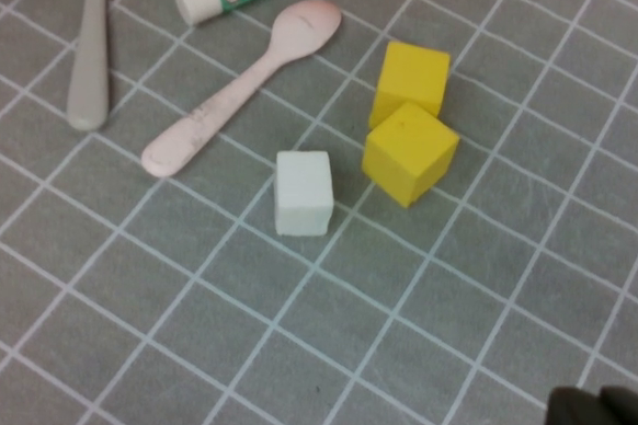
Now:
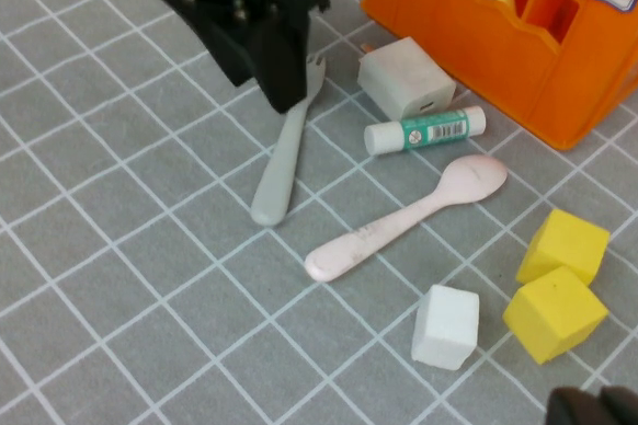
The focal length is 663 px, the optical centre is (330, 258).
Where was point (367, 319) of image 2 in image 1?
[223, 205]
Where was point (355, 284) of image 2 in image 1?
[203, 171]
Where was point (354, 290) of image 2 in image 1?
[203, 178]
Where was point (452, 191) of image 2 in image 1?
[285, 47]
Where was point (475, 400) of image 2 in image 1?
[348, 259]
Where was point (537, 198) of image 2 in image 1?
[377, 35]
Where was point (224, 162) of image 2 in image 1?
[25, 70]
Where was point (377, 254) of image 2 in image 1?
[220, 134]
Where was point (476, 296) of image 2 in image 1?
[324, 154]
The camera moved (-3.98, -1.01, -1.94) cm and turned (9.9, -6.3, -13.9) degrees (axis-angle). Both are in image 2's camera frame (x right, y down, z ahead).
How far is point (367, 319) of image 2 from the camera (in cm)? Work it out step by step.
In image 1: (223, 205)
Lens distortion: small
Without the rotation = (223, 205) rotated by (-9.9, 6.3, 13.9) degrees = (298, 304)
Parallax in x = 298 - 367 = -69 px
Pixels from centre = 298 - 330 = -32 px
Depth = (focal length * move right - pixels from centre * move ahead) / parallax = (663 * (-3.98) - (-32) * (-1.94)) / (-69) = (-2638.74 - 62.08) / (-69) = -2700.82 / (-69) = 39.1 cm
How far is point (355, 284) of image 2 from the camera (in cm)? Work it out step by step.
In image 1: (203, 171)
Lens distortion: small
Without the rotation = (203, 171) rotated by (-9.9, 6.3, 13.9) degrees = (288, 267)
Parallax in x = 288 - 355 = -67 px
Pixels from centre = 288 - 330 = -42 px
Depth = (focal length * move right - pixels from centre * move ahead) / parallax = (663 * (-3.98) - (-42) * (-1.94)) / (-67) = (-2638.74 - 81.48) / (-67) = -2720.22 / (-67) = 40.6 cm
